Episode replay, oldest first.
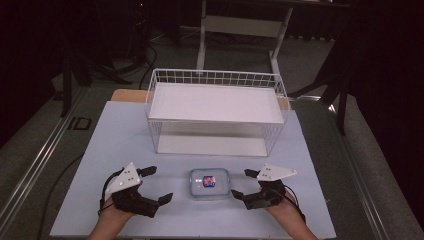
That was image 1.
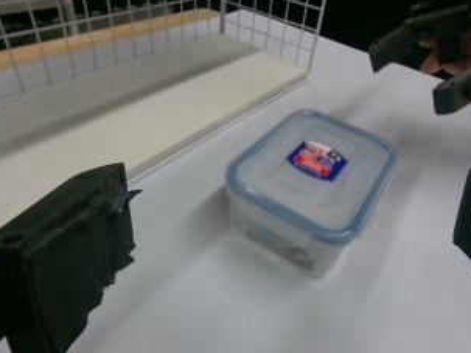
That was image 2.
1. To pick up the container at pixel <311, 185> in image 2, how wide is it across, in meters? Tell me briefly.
Maybe 0.092 meters.
